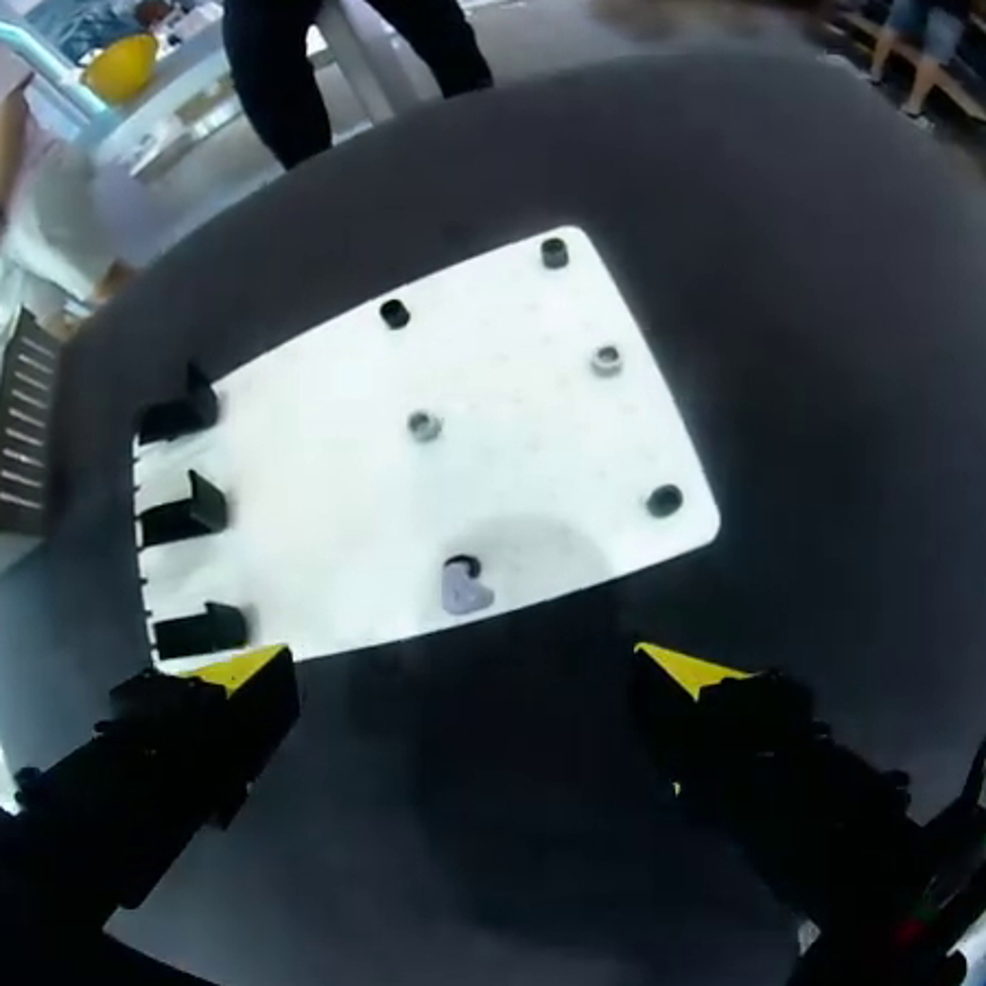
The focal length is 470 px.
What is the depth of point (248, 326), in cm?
23.9
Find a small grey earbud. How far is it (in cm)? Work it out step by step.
Location: (462, 587)
Edge pixels: (467, 556), (467, 613)
Size in pixels = 613 - 556 = 57 px
Actual size: about 2.2 cm
Distance from the camera = focal length * actual size / size in pixels = 470 * 2.2 / 57 = 18.1 cm
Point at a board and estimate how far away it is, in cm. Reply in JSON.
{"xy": [512, 464], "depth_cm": 17.9}
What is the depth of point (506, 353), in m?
0.189
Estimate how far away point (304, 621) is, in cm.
19.0
